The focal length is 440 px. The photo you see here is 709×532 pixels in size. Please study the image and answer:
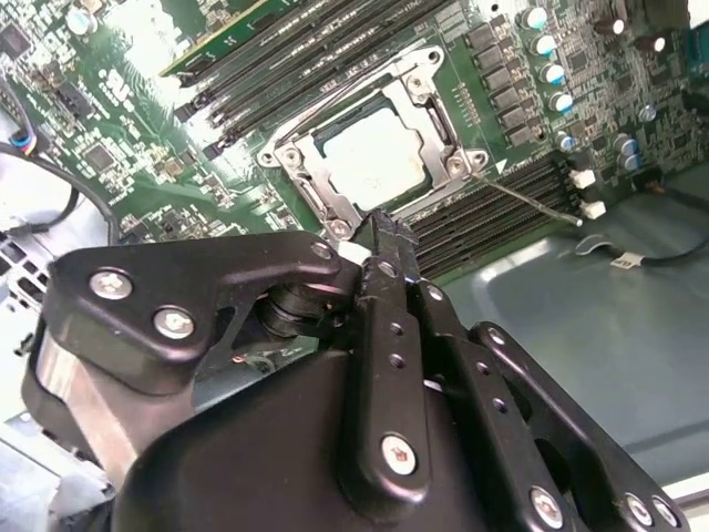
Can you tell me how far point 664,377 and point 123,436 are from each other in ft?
0.593

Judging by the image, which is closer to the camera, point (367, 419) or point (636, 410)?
point (367, 419)

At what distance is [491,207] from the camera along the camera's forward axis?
240 millimetres

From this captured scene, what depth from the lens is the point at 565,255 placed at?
0.240m

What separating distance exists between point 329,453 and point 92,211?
9.65 inches

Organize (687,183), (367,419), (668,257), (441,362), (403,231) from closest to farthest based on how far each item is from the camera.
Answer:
(367,419), (441,362), (403,231), (668,257), (687,183)

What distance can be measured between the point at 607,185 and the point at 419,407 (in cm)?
21.7

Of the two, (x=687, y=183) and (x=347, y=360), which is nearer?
(x=347, y=360)

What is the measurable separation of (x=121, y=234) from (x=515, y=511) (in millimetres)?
242

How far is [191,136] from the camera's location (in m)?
0.219

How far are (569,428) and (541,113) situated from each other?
170mm

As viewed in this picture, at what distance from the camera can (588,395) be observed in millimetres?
172

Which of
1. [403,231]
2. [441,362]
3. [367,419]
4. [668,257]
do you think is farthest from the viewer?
[668,257]

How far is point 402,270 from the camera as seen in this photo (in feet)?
0.423

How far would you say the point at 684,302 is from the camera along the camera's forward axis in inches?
7.17

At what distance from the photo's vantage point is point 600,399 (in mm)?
168

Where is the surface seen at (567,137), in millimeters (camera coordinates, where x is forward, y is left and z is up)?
(214, -106, 62)

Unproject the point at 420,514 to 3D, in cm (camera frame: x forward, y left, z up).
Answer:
(6.3, -1.0, -3.6)

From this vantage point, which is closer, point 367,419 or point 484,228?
point 367,419

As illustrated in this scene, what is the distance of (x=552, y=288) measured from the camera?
22.7 cm

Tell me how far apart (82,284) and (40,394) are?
24mm

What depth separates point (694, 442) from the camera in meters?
0.141

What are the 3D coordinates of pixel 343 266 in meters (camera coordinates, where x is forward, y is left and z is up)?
(0.121, 0.002, -0.001)
